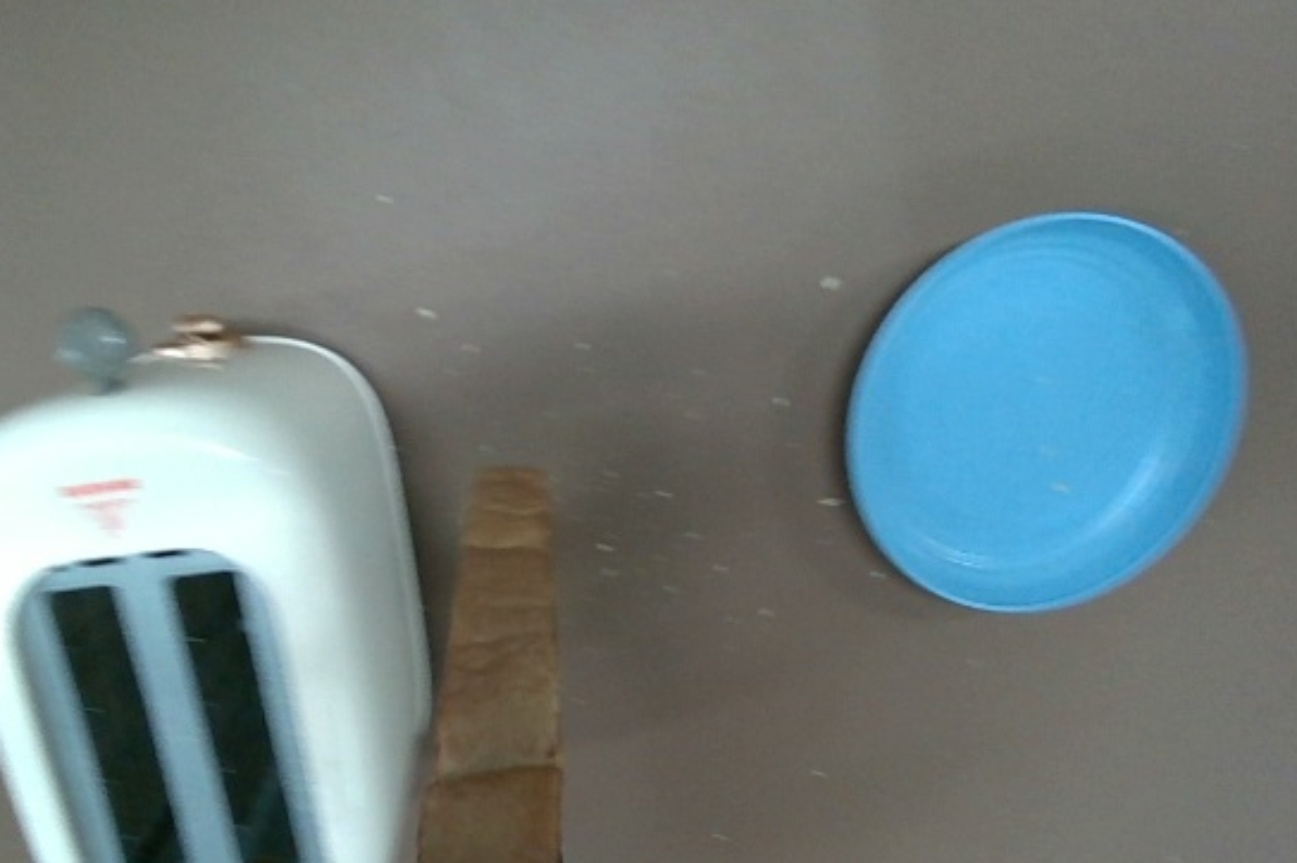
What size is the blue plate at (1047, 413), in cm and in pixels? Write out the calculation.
Actual size ≈ 20.0 cm
Edges: (849, 412), (1243, 412)
Size in the image = 1243 - 849 = 394 px
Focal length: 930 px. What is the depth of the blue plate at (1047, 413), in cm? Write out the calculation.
Depth = focal length · actual size / size in the image = 930 · 20.0 / 394 = 47.2 cm
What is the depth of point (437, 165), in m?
0.42
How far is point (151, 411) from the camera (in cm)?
29.3
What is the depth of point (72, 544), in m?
0.30
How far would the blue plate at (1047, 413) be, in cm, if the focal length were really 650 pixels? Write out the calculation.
Depth = focal length · actual size / size in the image = 650 · 20.0 / 394 = 33.0 cm
